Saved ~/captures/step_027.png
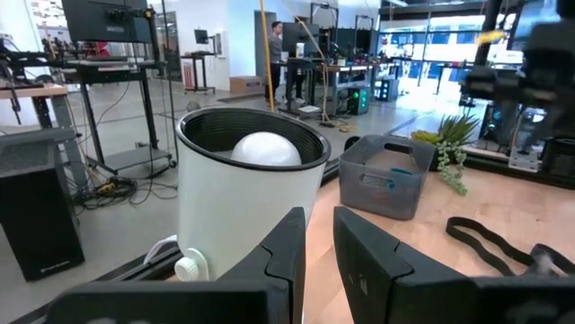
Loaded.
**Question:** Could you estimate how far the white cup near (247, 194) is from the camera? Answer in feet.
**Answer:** roughly 0.6 feet

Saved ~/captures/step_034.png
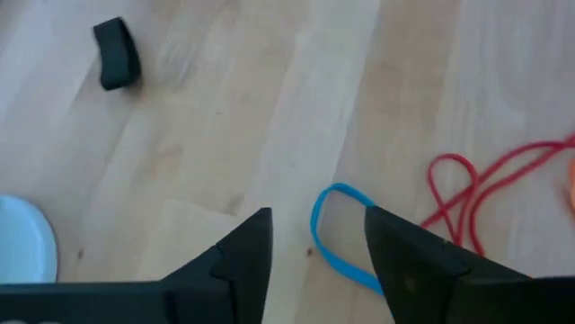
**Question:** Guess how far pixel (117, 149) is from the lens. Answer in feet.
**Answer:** roughly 0.6 feet

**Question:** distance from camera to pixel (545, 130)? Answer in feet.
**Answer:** roughly 0.5 feet

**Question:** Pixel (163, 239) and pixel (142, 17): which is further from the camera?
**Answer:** pixel (142, 17)

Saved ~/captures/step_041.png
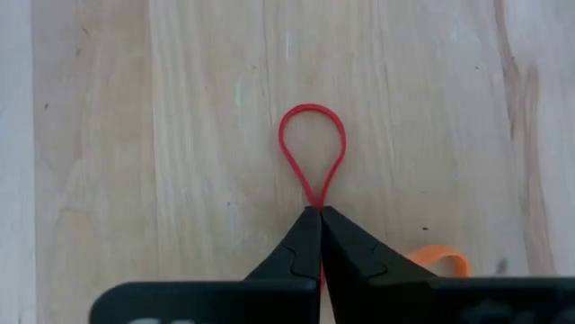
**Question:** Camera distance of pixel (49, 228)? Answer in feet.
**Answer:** roughly 0.4 feet

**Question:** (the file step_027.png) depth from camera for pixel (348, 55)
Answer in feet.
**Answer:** roughly 16.0 feet

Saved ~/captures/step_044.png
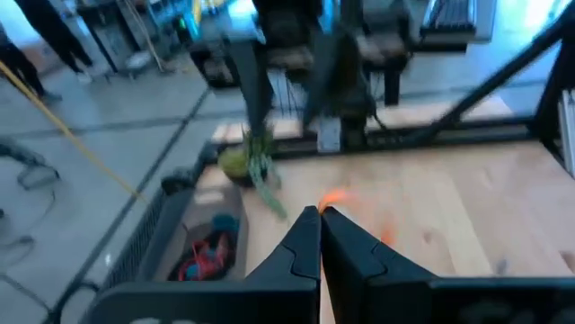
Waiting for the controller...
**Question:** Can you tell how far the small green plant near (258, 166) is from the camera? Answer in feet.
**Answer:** roughly 1.9 feet

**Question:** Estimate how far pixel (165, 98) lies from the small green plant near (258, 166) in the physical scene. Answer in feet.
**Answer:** roughly 10.2 feet

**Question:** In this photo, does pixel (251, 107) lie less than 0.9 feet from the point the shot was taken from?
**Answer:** yes

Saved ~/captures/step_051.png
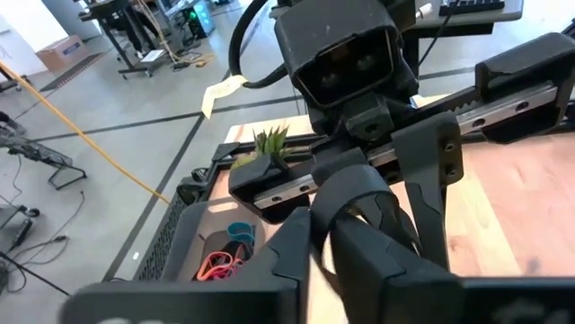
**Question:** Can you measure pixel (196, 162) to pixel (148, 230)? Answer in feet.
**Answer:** roughly 2.0 feet

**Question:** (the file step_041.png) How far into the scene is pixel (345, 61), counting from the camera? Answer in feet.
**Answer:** roughly 0.4 feet

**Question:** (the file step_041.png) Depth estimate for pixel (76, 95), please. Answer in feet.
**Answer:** roughly 0.4 feet

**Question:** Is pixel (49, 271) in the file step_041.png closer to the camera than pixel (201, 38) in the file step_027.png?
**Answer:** yes

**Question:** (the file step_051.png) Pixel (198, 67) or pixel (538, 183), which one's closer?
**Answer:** pixel (538, 183)

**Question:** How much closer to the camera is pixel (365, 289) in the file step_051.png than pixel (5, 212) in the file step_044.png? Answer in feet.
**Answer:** 6.9 feet

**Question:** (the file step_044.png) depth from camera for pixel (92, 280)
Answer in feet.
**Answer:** roughly 5.1 feet

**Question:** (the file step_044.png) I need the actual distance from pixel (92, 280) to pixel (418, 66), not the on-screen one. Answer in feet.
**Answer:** roughly 10.1 feet

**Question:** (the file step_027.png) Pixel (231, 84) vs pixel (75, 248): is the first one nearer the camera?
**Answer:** no

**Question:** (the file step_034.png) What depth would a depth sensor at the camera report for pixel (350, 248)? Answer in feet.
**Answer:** roughly 0.5 feet

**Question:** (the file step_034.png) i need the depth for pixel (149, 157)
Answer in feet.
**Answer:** roughly 0.6 feet

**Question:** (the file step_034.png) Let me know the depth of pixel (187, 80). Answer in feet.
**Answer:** roughly 0.6 feet

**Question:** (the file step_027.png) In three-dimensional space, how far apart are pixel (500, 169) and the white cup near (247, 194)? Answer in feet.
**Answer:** roughly 2.2 feet

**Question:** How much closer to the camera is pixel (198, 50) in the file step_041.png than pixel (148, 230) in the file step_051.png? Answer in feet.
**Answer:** 5.7 feet

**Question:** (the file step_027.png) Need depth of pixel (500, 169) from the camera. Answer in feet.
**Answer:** roughly 2.1 feet

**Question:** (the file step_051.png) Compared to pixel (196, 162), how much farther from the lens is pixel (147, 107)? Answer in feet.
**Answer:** roughly 3.3 feet

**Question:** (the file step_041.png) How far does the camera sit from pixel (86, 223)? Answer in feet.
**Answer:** roughly 0.4 feet

